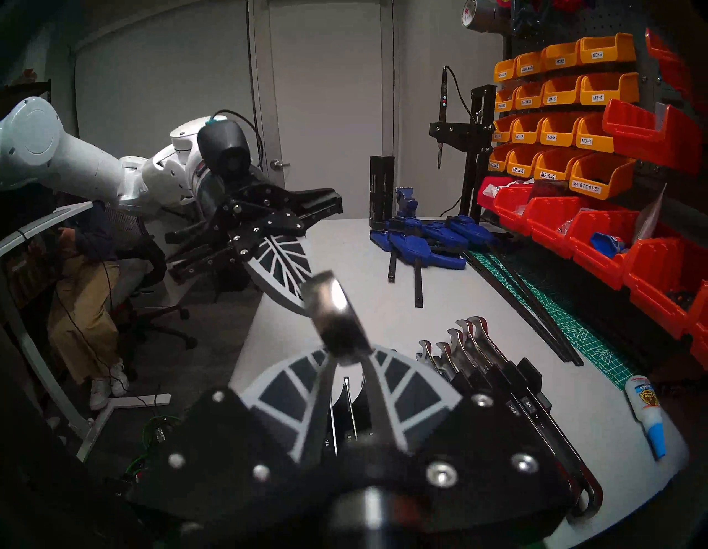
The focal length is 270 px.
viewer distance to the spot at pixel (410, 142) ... 1808 mm.
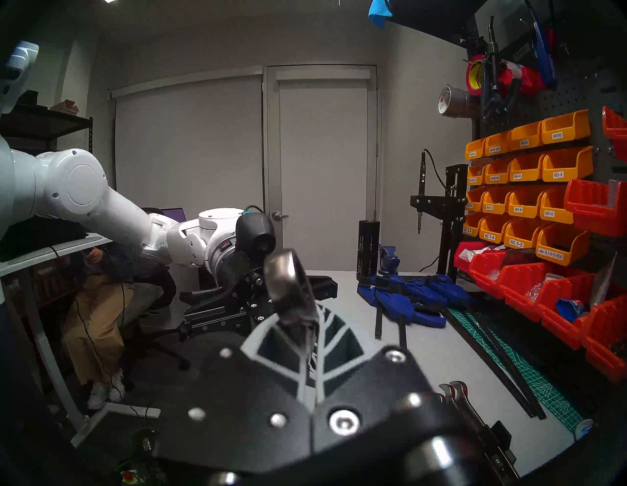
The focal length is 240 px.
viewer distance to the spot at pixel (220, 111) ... 2242 mm.
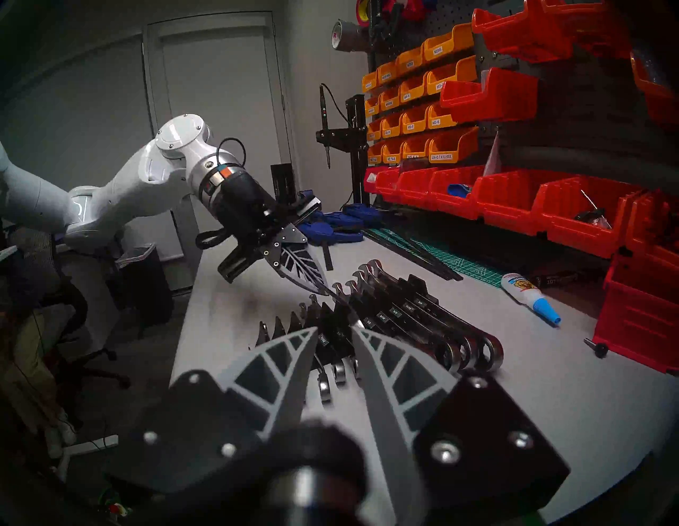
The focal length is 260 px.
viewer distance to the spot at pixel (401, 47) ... 673 mm.
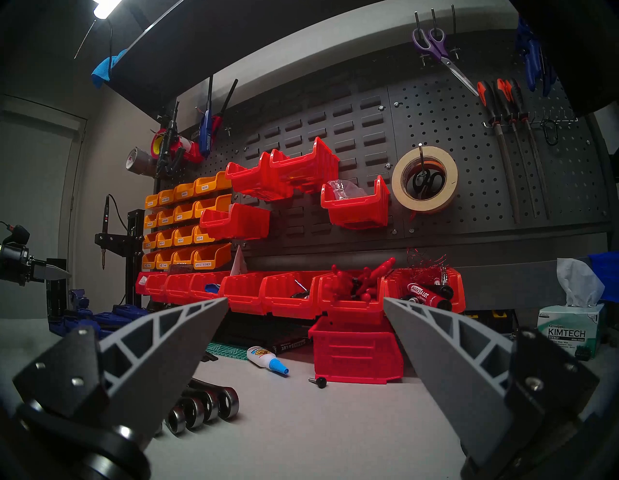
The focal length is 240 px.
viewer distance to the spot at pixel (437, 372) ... 71 mm.
